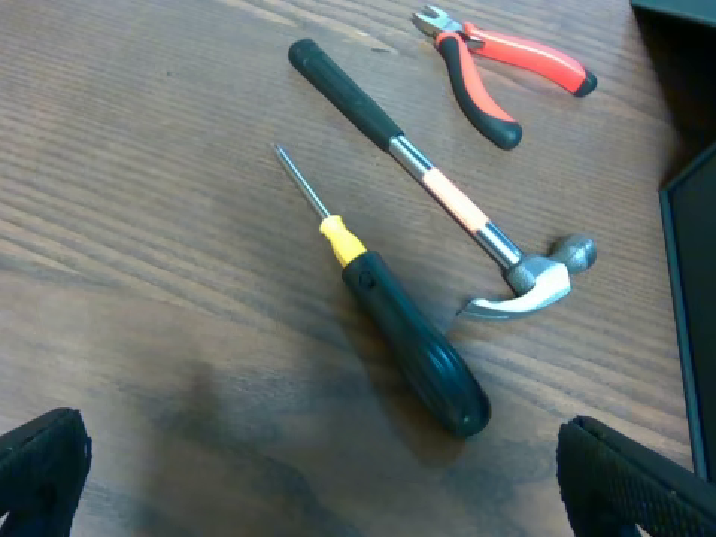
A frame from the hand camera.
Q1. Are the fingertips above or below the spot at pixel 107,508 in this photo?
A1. above

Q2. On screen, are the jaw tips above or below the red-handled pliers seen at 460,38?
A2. below

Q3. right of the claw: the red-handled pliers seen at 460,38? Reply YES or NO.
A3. YES

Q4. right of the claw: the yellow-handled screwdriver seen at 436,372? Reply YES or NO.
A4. YES

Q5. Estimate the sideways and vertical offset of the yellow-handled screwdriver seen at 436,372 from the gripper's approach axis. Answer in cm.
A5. right: 3.9, then down: 3.5

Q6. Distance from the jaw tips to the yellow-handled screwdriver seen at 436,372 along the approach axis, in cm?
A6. 6.6

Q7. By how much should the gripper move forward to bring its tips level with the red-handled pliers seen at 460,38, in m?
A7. 0.228

